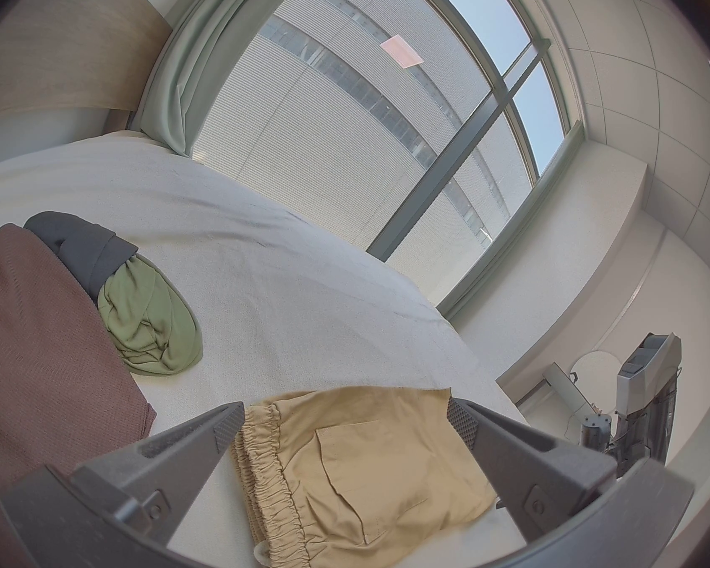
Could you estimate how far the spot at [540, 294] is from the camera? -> About 1562 millimeters.
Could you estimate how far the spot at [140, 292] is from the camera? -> About 161 millimeters.
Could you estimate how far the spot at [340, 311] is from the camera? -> About 499 millimeters.
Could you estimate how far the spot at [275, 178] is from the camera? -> About 1061 millimeters.
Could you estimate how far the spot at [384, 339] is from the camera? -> About 532 millimeters.
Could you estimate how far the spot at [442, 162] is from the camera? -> About 1325 millimeters.
